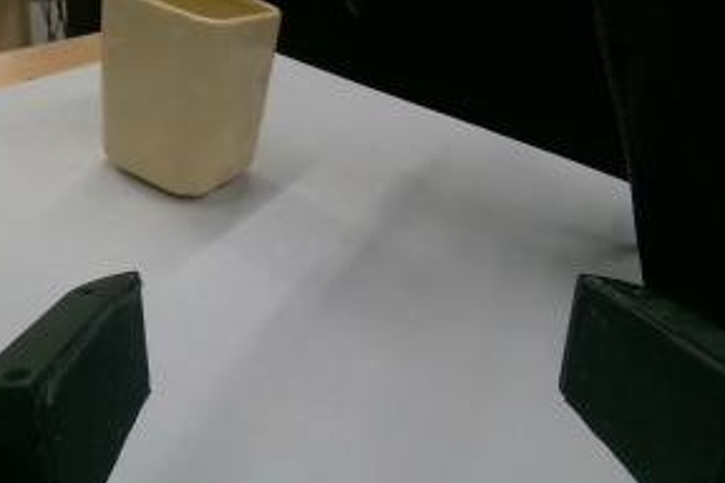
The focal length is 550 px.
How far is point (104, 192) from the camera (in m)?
0.341
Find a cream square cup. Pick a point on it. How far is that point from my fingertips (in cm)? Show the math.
Where the fingertips would meet: at (349, 330), depth ~ 11.2 cm
Cream square cup: at (190, 46), depth ~ 28.9 cm
Forward = object depth - fingertip depth = 28.9 - 11.2 = 17.7 cm
Right of the fingertips ~ -6.8 cm
Down from the fingertips ~ -14.1 cm
Straight-line distance = sqrt(forward**2 + right**2 + down**2) = sqrt(17.7**2 + (-6.8)**2 + (-14.1)**2) = 23.6 cm
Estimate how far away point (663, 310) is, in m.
0.079
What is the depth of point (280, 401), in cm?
24.4
